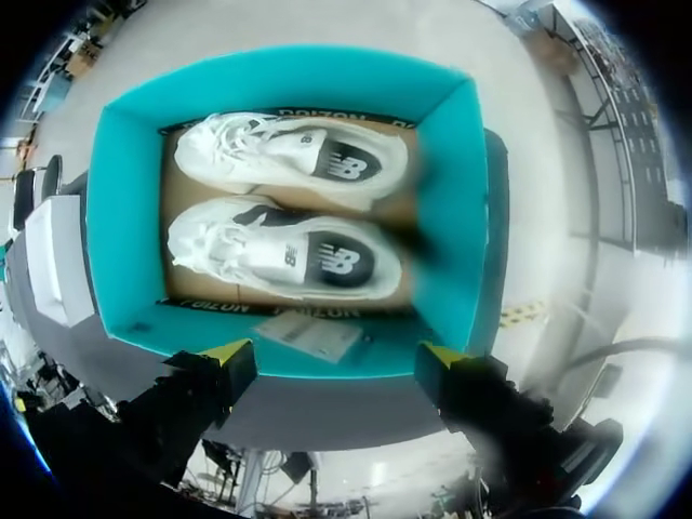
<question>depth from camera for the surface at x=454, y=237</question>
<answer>Estimated at 20.7 cm.</answer>
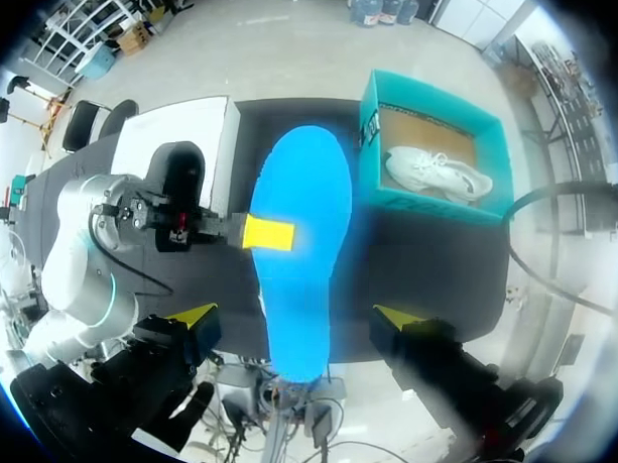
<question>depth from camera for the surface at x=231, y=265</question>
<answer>Estimated at 49.4 cm.</answer>
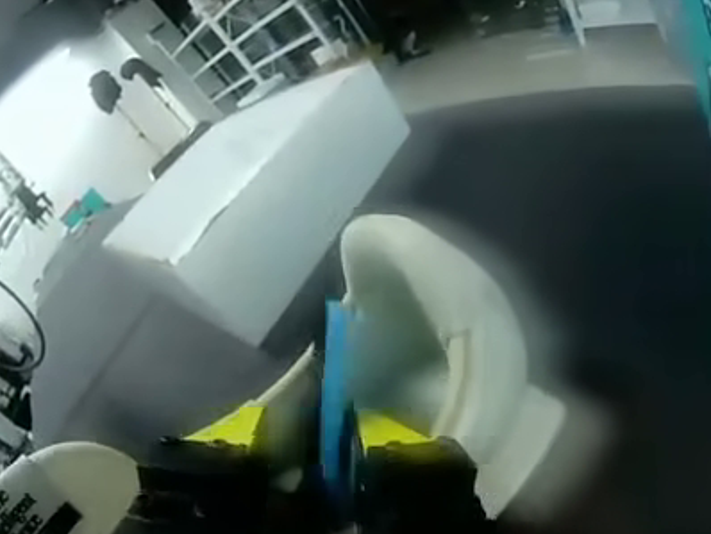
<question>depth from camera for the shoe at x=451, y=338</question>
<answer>Estimated at 11.2 cm.</answer>
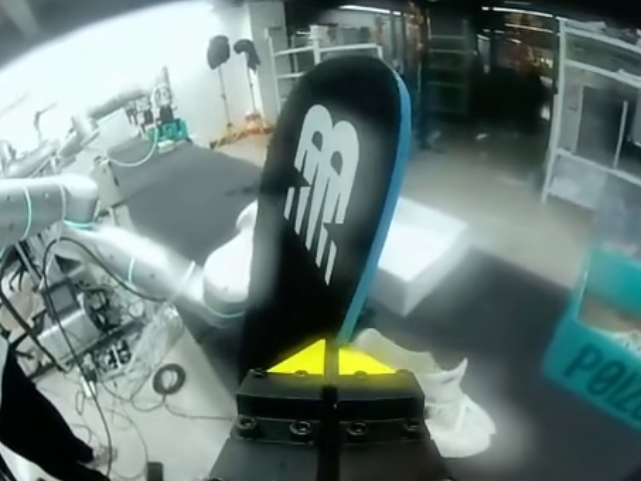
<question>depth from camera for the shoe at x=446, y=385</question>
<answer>Estimated at 36.7 cm.</answer>
